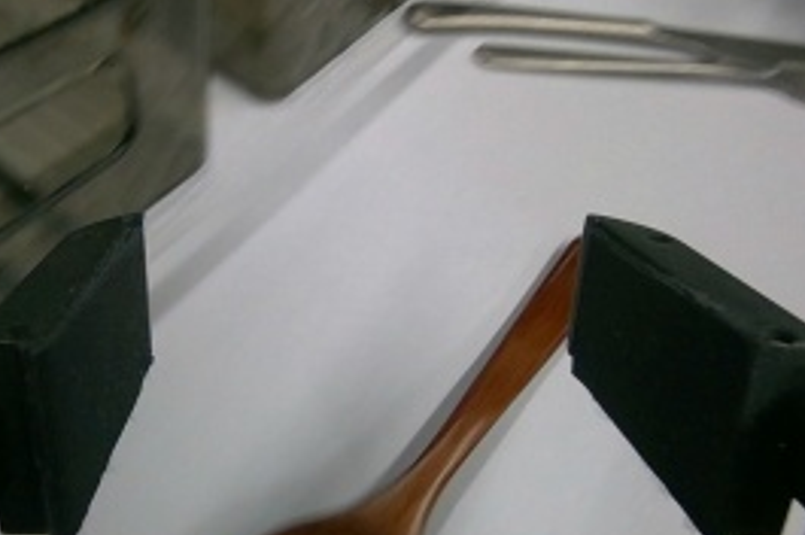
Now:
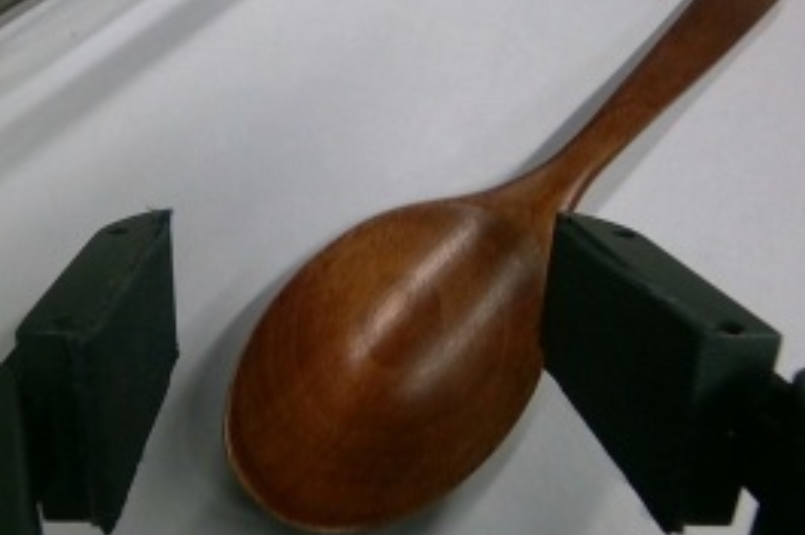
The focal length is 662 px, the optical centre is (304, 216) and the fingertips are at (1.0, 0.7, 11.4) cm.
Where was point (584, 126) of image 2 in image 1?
[436, 434]
